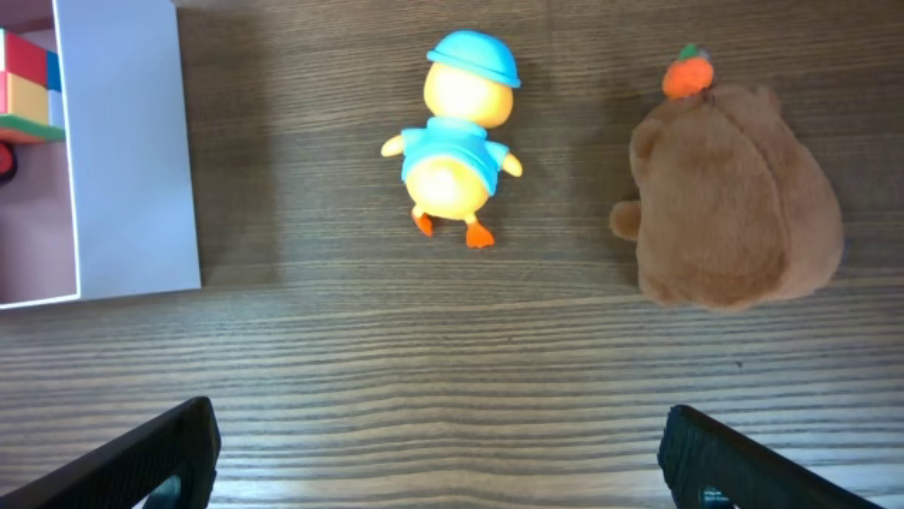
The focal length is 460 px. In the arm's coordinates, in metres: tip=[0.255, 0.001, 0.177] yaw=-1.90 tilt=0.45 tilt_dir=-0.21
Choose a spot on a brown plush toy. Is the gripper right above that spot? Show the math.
Brown plush toy: at (732, 221)
Going straight down, the gripper lands at: (466, 316)
Gap right in the picture ≈ 0.114 m
Gap up in the picture ≈ 0.052 m
Picture right, in the arm's axes = (cos(yaw), sin(yaw)) = (cos(-1.90), sin(-1.90)) = (-0.323, -0.946)
Picture up, in the arm's axes = (-sin(yaw), cos(yaw)) = (0.946, -0.323)
Move = gap right × picture right + gap up × picture up = 0.114 × (-0.323, -0.946) + 0.052 × (0.946, -0.323) = (0.012, -0.125) m
Target = tip + move = (0.255, 0.001) + (0.012, -0.125) = (0.267, -0.124) m
Distance to move = √(0.012² + (-0.125)²) = 0.126 m
Lined up (within 0.02 m)? 0.126 ≥ 0.02, so no
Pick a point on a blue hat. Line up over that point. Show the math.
Blue hat: at (469, 50)
Going straight down, the gripper lands at: (466, 316)
Gap right in the picture ≈ 0.001 m
Gap up in the picture ≈ 0.145 m
Picture right, in the arm's axes = (cos(yaw), sin(yaw)) = (cos(-1.90), sin(-1.90)) = (-0.323, -0.946)
Picture up, in the arm's axes = (-sin(yaw), cos(yaw)) = (0.946, -0.323)
Move = gap right × picture right + gap up × picture up = 0.001 × (-0.323, -0.946) + 0.145 × (0.946, -0.323) = (0.137, -0.048) m
Target = tip + move = (0.255, 0.001) + (0.137, -0.048) = (0.392, -0.047) m
Distance to move = √(0.137² + (-0.048)²) = 0.145 m
Already lined up (within 0.02 m)? 0.145 ≥ 0.02, so no
